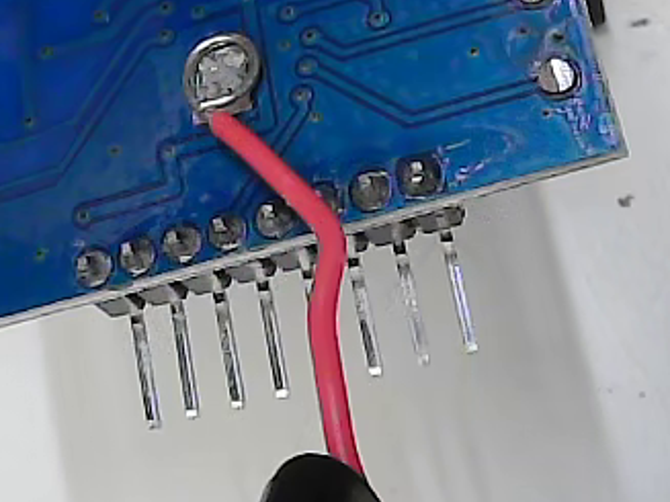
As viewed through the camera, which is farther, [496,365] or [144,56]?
[496,365]

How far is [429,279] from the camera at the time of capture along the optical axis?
0.726 ft

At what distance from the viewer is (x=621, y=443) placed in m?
0.20

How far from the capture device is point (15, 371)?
9.33 inches

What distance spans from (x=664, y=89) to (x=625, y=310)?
1.47 inches

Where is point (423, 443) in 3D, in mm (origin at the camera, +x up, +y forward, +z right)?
(-29, 214, 13)

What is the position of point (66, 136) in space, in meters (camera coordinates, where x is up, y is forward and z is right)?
(0.013, 0.160, -0.031)

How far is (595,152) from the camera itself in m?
0.14

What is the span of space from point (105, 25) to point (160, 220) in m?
0.03

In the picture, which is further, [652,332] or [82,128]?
[652,332]

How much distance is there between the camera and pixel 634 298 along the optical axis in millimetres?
212

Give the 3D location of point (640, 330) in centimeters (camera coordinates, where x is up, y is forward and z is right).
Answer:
(-1.2, 21.0, 4.6)

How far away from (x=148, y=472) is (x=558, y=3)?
0.11 meters

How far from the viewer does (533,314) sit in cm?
21.5

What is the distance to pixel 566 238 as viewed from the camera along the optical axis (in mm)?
218

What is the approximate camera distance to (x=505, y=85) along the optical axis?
0.483 ft

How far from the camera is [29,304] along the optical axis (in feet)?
0.51

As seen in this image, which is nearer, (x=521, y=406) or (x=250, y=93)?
(x=250, y=93)

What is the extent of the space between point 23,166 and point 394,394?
0.08 m

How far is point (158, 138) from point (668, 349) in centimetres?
9.1
